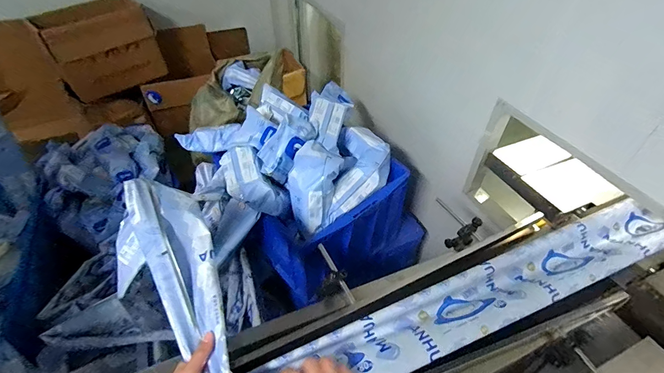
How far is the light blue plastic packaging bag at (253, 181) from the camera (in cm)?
104.5
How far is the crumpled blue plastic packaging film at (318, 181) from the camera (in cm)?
105.1
